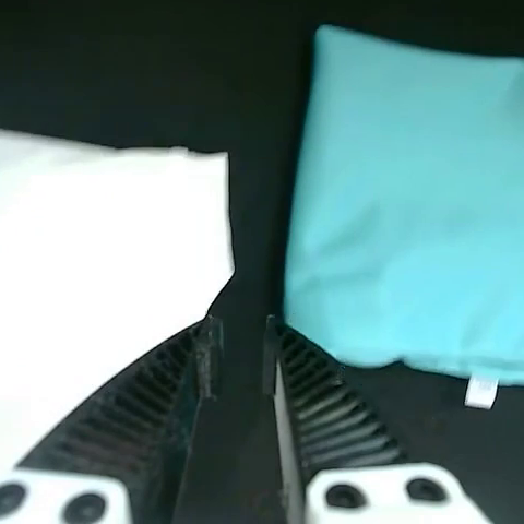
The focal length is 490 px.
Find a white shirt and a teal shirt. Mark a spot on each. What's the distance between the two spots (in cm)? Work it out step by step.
White shirt: pixel (56, 251), depth ~ 24.0 cm
Teal shirt: pixel (437, 209), depth ~ 24.1 cm
Offset across the image ~ 18.5 cm
Depth offset = 24.1 - 24.0 = 0.1 cm
Distance = sqrt(offset across the image**2 + depth offset**2) = sqrt(18.5**2 + 0.1**2) = 18.5 cm
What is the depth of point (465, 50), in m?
0.25
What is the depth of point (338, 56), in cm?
23.6
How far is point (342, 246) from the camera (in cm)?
23.2
